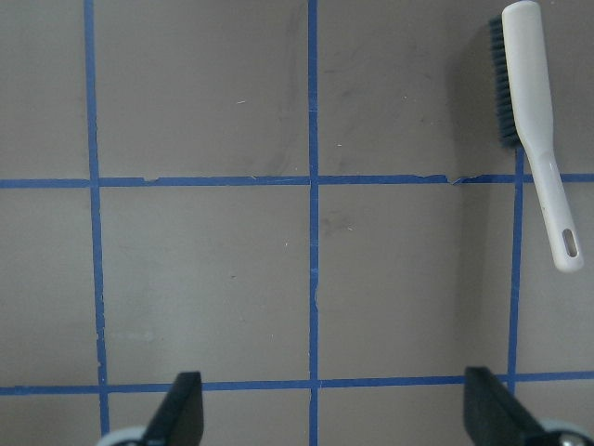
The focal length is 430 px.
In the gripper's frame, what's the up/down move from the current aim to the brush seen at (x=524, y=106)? Up 5.8 inches
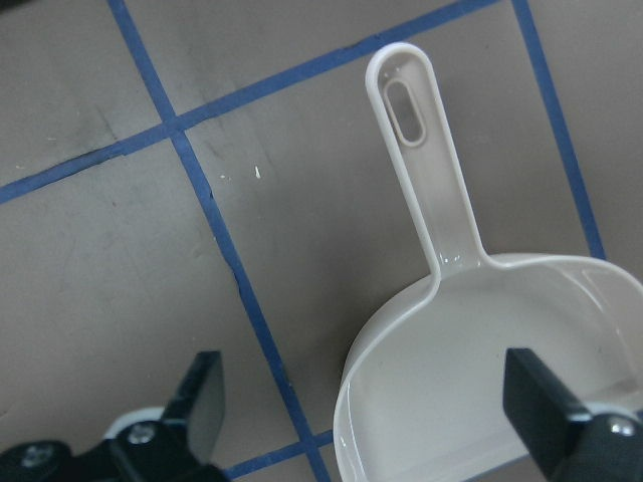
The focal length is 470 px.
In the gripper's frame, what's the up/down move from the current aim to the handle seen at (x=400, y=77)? Up 4.0 inches
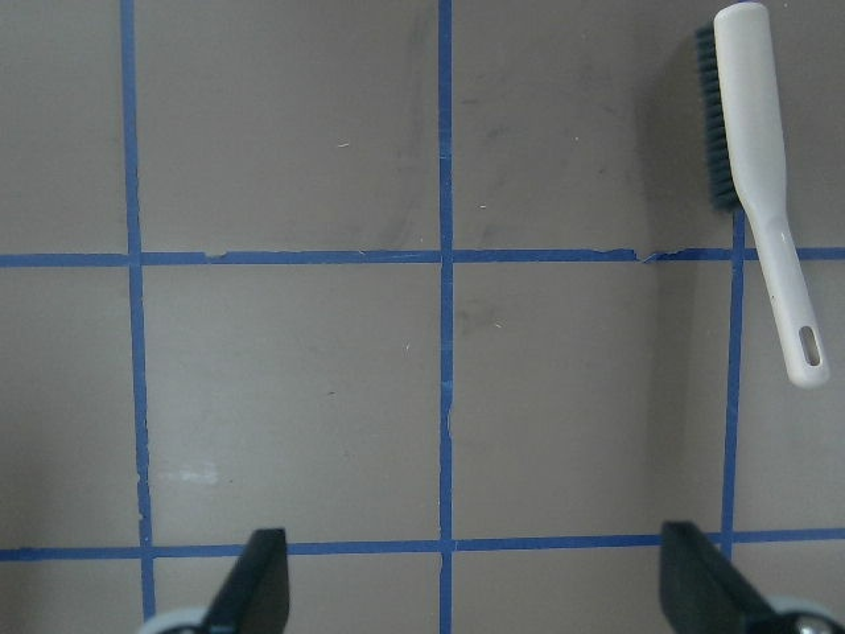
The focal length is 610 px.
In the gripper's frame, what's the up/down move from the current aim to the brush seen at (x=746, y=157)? Up 5.6 inches
